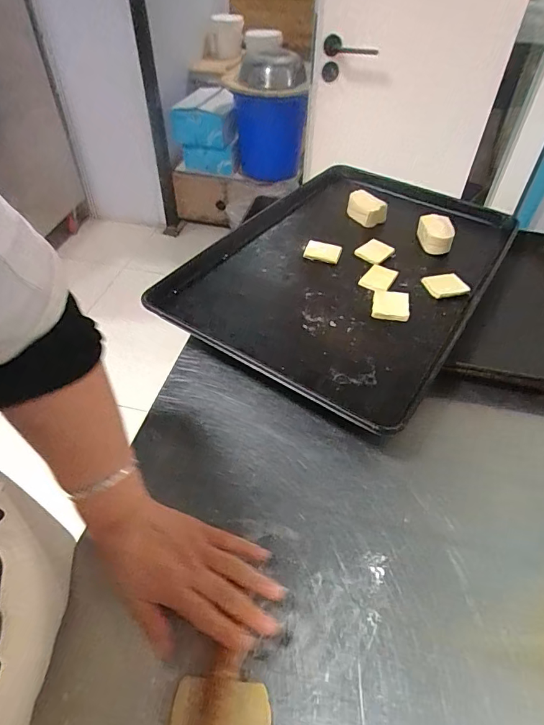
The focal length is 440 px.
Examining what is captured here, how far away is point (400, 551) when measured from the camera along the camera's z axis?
17.66 inches

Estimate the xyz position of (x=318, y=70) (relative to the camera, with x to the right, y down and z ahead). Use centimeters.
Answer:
(15.5, -97.9, 146.0)

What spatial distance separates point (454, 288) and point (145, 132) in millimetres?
2278

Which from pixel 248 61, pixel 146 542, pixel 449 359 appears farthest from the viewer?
pixel 248 61

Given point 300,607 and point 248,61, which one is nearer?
point 300,607

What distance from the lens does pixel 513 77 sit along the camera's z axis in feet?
5.50

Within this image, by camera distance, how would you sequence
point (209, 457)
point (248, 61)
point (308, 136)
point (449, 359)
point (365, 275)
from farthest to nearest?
1. point (248, 61)
2. point (308, 136)
3. point (365, 275)
4. point (449, 359)
5. point (209, 457)

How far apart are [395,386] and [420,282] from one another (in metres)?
0.24

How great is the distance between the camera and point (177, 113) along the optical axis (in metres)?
2.36

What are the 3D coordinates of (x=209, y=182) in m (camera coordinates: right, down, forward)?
(-0.348, -1.007, 2.431)

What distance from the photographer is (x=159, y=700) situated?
0.36 metres

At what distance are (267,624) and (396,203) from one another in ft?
2.72

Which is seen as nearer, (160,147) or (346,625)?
(346,625)

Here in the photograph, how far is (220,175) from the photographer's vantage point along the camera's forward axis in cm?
238.9

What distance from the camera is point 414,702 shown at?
1.197 feet

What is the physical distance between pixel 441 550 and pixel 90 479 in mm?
354

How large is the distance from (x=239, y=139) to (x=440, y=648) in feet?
7.65

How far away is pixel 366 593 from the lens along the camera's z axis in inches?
16.66

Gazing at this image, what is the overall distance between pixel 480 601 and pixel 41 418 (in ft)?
1.43

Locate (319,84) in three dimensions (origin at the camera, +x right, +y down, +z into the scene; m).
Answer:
(0.166, -0.971, 1.518)

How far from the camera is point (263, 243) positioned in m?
0.78

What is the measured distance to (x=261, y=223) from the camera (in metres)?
0.82

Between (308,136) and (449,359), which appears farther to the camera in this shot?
(308,136)
